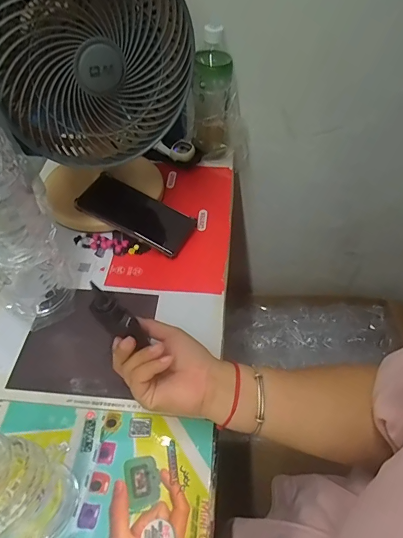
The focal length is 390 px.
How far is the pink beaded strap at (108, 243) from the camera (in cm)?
56.4
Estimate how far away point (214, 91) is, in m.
0.62
